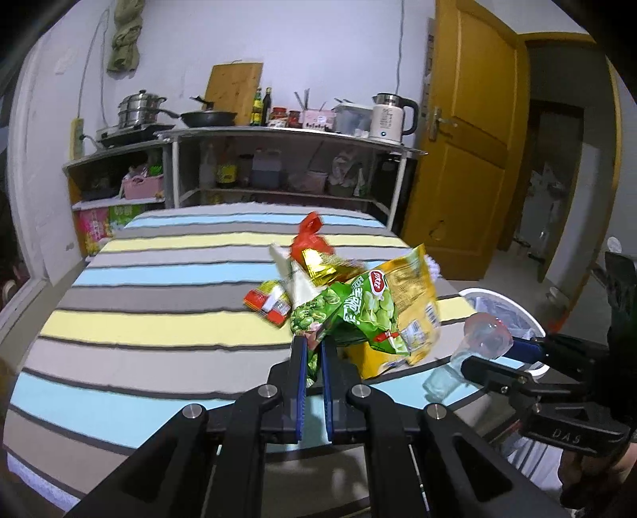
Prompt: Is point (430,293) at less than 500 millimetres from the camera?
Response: Yes

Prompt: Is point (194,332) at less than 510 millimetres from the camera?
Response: Yes

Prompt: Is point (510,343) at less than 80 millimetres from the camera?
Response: No

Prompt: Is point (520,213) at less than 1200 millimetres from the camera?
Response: No

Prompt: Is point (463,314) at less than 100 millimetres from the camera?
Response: No

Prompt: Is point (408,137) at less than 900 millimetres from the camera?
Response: No

